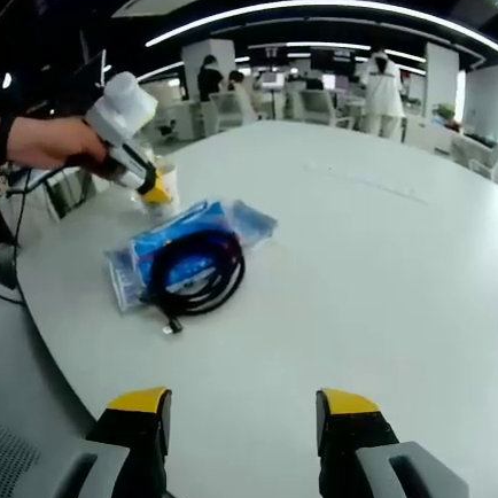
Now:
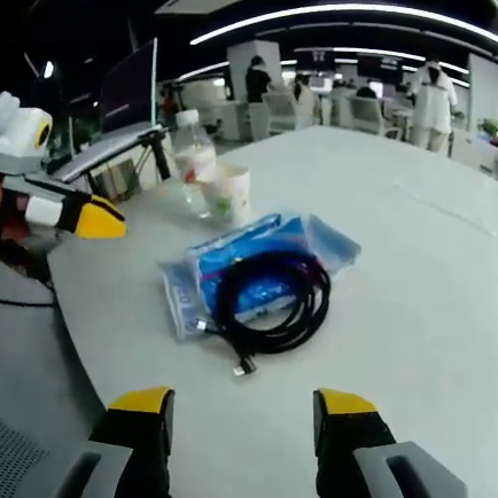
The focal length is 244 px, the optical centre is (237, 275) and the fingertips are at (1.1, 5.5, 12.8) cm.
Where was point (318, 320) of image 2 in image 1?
[235, 285]
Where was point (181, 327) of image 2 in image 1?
[123, 302]
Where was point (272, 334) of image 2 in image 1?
[194, 298]
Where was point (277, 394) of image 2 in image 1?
[203, 350]
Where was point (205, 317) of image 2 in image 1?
[142, 291]
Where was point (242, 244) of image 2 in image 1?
[173, 229]
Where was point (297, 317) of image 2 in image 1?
[215, 282]
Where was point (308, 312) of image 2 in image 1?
[226, 279]
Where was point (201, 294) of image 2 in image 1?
[138, 273]
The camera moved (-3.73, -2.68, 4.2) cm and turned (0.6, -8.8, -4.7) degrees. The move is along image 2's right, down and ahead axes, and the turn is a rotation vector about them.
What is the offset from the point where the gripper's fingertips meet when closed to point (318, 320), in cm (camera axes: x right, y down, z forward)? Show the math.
Match in image 1: (235, 285)
Lens distortion: too large to triangulate
Estimated depth ≈ 20.5 cm
Right of the camera ≈ 7.3 cm
Down from the camera ≈ 4.1 cm
Offset = (right, down, depth) - fingertips = (7.3, 4.1, 20.5) - (1.1, 5.5, 12.8) = (6.2, -1.4, 7.7) cm
Would the fingertips close on that exact spot? no
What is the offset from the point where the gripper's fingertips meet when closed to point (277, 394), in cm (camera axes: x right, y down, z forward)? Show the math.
Match in image 1: (203, 350)
Lens distortion: too large to triangulate
Estimated depth ≈ 17.6 cm
Right of the camera ≈ 3.2 cm
Down from the camera ≈ 9.5 cm
Offset = (right, down, depth) - fingertips = (3.2, 9.5, 17.6) - (1.1, 5.5, 12.8) = (2.1, 4.0, 4.8) cm
Would the fingertips close on that exact spot? no
